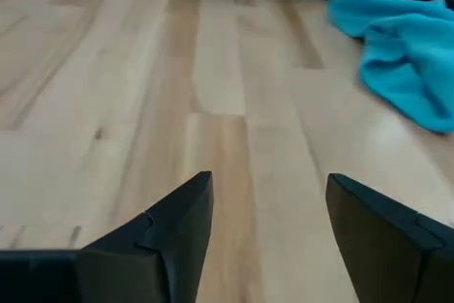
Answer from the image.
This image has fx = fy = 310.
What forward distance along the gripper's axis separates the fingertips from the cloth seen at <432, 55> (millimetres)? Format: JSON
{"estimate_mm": 197}
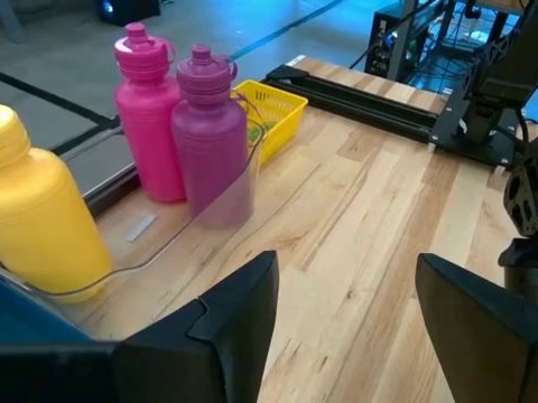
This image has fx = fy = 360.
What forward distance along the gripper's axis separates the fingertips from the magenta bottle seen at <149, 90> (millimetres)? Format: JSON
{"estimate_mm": 274}
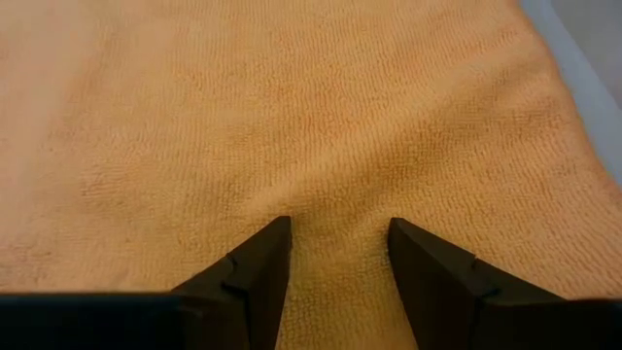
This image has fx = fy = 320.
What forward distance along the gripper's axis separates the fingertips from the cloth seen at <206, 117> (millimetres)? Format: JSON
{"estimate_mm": 32}
